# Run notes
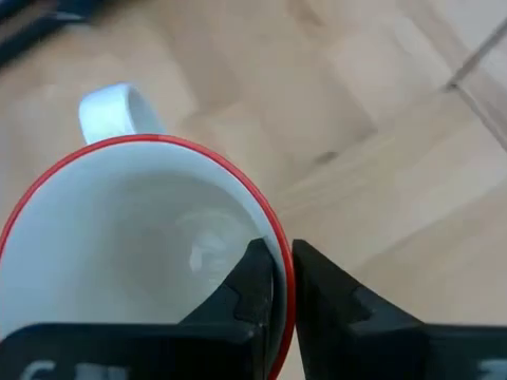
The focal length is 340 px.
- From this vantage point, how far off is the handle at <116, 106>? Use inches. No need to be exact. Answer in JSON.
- {"estimate_in": 4}
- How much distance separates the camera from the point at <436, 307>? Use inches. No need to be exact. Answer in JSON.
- {"estimate_in": 10}
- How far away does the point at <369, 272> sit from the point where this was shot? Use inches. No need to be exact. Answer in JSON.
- {"estimate_in": 11}
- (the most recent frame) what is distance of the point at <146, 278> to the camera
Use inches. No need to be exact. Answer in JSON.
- {"estimate_in": 5}
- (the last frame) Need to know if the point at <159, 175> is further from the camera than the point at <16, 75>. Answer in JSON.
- {"estimate": false}
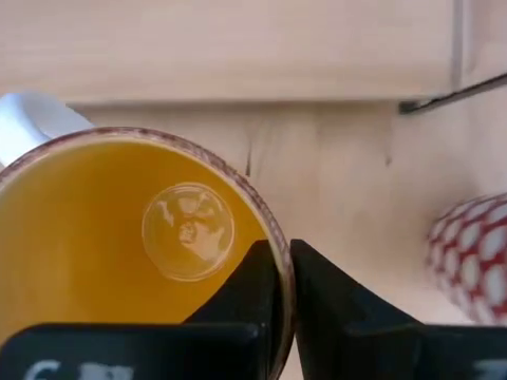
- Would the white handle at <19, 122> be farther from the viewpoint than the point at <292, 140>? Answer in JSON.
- {"estimate": false}
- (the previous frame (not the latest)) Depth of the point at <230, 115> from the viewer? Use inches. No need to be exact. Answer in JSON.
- {"estimate_in": 14}
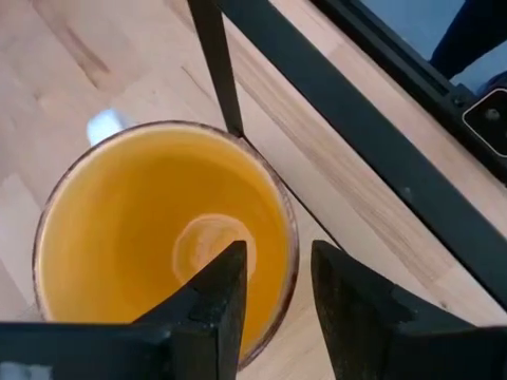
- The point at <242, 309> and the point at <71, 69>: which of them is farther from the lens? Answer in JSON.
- {"estimate": "point at <71, 69>"}
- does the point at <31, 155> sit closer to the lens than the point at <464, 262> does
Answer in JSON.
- {"estimate": false}
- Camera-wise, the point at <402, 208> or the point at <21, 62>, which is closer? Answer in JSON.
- {"estimate": "point at <402, 208>"}
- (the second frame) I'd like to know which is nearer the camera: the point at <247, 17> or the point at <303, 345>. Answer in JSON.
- {"estimate": "point at <303, 345>"}
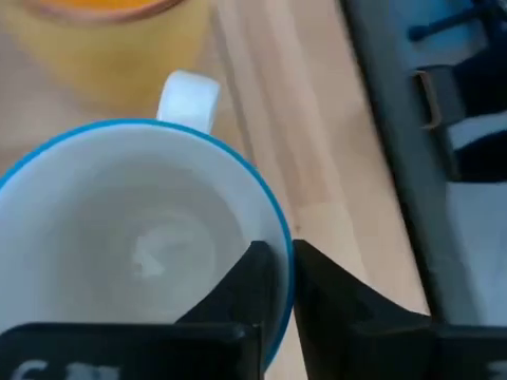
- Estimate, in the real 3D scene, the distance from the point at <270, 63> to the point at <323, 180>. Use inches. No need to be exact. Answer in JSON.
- {"estimate_in": 4}
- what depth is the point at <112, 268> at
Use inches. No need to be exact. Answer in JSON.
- {"estimate_in": 5}
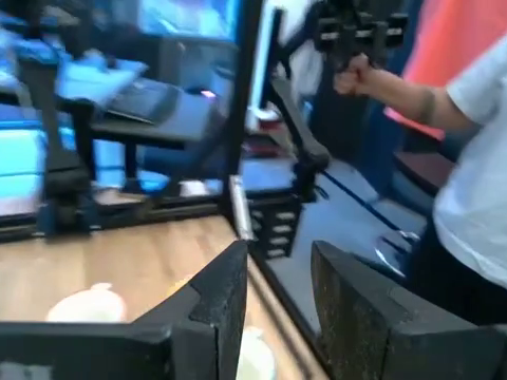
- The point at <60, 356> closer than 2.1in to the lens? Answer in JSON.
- {"estimate": true}
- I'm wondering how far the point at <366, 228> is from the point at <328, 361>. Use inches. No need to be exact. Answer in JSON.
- {"estimate_in": 75}
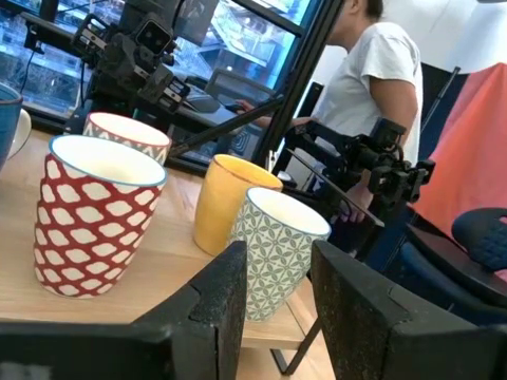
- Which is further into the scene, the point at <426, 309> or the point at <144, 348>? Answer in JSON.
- {"estimate": "point at <426, 309>"}
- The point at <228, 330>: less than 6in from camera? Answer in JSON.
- {"estimate": true}
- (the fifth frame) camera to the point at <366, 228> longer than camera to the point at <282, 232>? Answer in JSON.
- {"estimate": true}
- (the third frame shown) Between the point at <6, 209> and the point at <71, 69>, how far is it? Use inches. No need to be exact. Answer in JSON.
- {"estimate_in": 5}
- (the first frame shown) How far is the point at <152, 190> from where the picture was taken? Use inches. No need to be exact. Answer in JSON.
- {"estimate_in": 5}
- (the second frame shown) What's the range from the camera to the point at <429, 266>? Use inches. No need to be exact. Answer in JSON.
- {"estimate_in": 9}
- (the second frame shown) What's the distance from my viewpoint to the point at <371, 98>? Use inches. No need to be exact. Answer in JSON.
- {"estimate_in": 7}
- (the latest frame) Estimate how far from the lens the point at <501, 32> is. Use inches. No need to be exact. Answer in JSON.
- {"estimate_in": 111}
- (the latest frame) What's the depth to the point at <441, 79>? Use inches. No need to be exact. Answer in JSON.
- {"estimate_in": 104}
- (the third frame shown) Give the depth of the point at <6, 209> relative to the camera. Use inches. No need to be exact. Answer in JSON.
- {"estimate_in": 11}
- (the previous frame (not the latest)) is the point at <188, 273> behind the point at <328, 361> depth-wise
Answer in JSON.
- {"estimate": true}
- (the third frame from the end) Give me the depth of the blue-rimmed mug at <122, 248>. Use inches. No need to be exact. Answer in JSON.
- {"estimate_in": 5}
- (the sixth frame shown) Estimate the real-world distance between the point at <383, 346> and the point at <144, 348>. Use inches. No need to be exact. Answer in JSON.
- {"estimate_in": 2}
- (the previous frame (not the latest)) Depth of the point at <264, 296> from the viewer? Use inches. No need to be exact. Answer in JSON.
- {"estimate_in": 26}
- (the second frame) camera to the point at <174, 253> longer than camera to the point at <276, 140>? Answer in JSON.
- {"estimate": false}
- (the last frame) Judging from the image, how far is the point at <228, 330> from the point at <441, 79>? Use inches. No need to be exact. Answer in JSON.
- {"estimate_in": 121}
